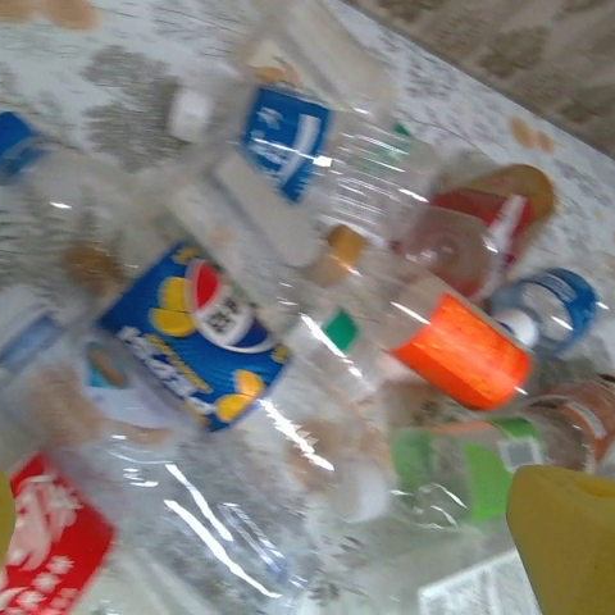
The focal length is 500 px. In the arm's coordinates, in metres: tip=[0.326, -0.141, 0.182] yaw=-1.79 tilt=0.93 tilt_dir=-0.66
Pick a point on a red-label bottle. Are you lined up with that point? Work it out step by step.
Red-label bottle: pixel (48, 551)
Going straight down, the gripper lands at: (101, 496)
Offset right in the image ≈ -0.021 m
Offset up in the image ≈ -0.018 m
Image right, in the arm's axes = (cos(yaw), sin(yaw)) = (cos(-1.79), sin(-1.79)) = (-0.217, -0.976)
Image up, in the arm's axes = (-sin(yaw), cos(yaw)) = (0.976, -0.217)
Move = offset right * image right + offset up * image up = -0.021 * (-0.217, -0.976) + (-0.018) * (0.976, -0.217) = (-0.013, 0.024) m
New position = tip + move = (0.326, -0.141) + (-0.013, 0.024) = (0.313, -0.117) m
Distance to move = sqrt((-0.013)^2 + 0.024^2) = 0.027 m
Lined up (within 0.02 m)? 0.027 >= 0.02, so no
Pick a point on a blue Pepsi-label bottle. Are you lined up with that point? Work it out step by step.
Blue Pepsi-label bottle: pixel (201, 335)
Going straight down, the gripper lands at: (101, 496)
Offset right in the image ≈ 0.033 m
Offset up in the image ≈ 0.066 m
Image right, in the arm's axes = (cos(yaw), sin(yaw)) = (cos(-1.79), sin(-1.79)) = (-0.217, -0.976)
Image up, in the arm's axes = (-sin(yaw), cos(yaw)) = (0.976, -0.217)
Move = offset right * image right + offset up * image up = 0.033 * (-0.217, -0.976) + 0.066 * (0.976, -0.217) = (0.057, -0.047) m
New position = tip + move = (0.326, -0.141) + (0.057, -0.047) = (0.383, -0.188) m
Distance to move = sqrt(0.057^2 + (-0.047)^2) = 0.074 m
Lined up (within 0.02 m)? 0.074 >= 0.02, so no
